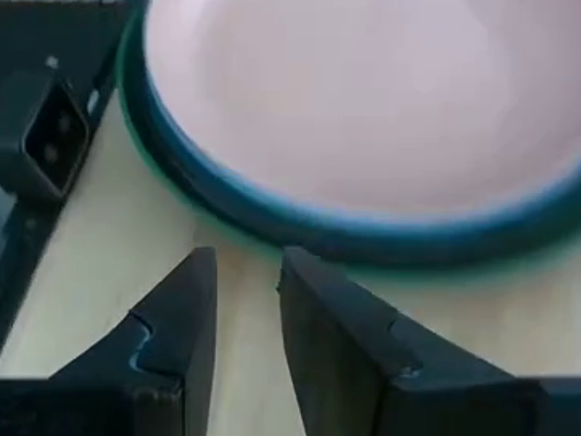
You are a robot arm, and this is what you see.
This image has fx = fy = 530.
> How far apart are the fingertips and the pink plate seen at (x=387, y=42) in m? No need to be exact.
0.17 m
